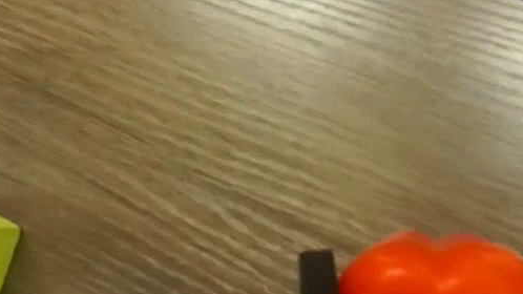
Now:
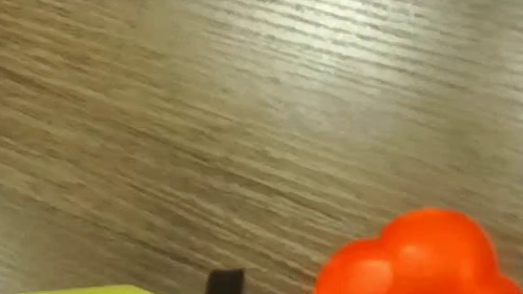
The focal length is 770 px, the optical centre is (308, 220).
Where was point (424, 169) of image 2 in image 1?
[223, 98]
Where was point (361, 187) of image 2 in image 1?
[166, 112]
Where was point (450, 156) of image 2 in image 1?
[246, 87]
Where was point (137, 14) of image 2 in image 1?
out of view
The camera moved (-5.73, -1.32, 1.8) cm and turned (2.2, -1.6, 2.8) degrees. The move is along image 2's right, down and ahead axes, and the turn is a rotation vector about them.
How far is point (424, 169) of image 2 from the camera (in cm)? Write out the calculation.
Match in image 1: (223, 98)
Lens distortion: small
Without the rotation = (223, 98) rotated by (-2.2, 1.6, -2.8) degrees = (240, 132)
Disparity in x = 240 - 424 = -184 px
Pixels from centre = 240 - 308 = -68 px
Depth = (focal length * move right - pixels from centre * move ahead) / disparity = (770 * (-5.73) - (-68) * 1.8) / (-184) = (-4412.1 - (-122.4)) / (-184) = -4289.7 / (-184) = 23.3 cm
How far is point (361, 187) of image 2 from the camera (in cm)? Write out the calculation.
Match in image 1: (166, 112)
Lens distortion: small
Without the rotation = (166, 112) rotated by (-2.2, 1.6, -2.8) degrees = (184, 149)
Disparity in x = 184 - 361 = -177 px
Pixels from centre = 184 - 308 = -124 px
Depth = (focal length * move right - pixels from centre * move ahead) / disparity = (770 * (-5.73) - (-124) * 1.8) / (-177) = (-4412.1 - (-223.2)) / (-177) = -4188.9 / (-177) = 23.7 cm
